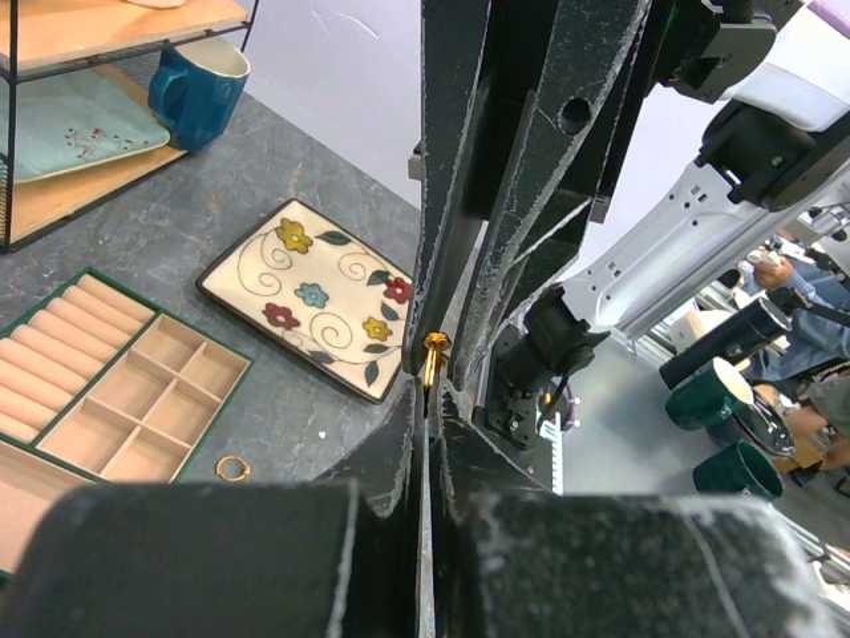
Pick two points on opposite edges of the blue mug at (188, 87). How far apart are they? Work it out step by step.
Physical span ~ 8.7 cm
Endpoints: (156, 73), (233, 107)
Span in the image = sqrt((233 - 156)**2 + (107 - 73)**2) = 84 px
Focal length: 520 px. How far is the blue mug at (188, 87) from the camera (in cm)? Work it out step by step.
Depth = focal length * physical span / span in the image = 520 * 8.7 / 84 = 53.9 cm
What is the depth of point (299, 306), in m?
0.543
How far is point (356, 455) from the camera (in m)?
0.090
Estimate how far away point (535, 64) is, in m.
0.152
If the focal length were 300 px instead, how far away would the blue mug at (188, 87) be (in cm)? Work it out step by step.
Depth = focal length * physical span / span in the image = 300 * 8.7 / 84 = 31.1 cm
